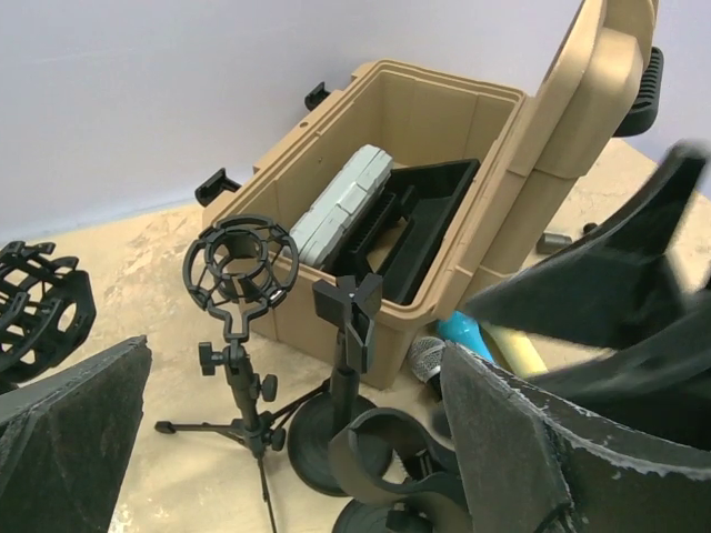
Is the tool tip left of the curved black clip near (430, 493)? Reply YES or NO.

YES

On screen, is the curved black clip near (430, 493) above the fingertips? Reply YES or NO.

NO

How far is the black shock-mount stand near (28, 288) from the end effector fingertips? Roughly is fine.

13 inches

